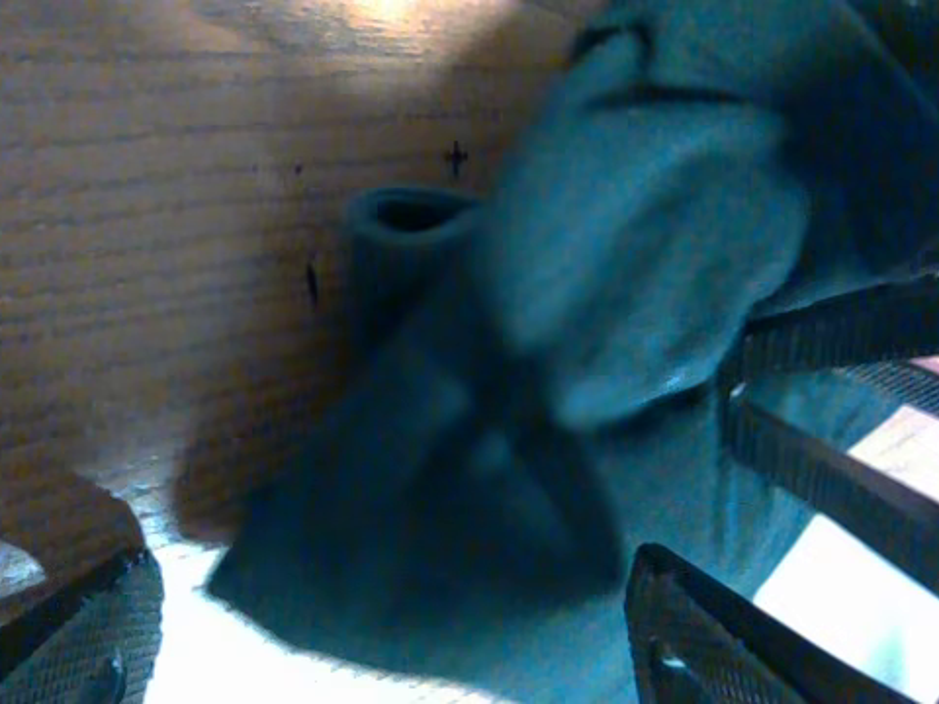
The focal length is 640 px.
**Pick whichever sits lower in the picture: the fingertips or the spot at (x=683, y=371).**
the fingertips

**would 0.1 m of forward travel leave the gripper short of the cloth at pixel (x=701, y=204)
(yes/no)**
no

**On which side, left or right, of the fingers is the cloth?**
right

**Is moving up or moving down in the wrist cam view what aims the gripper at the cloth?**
up

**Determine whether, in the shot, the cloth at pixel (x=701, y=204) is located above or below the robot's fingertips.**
above

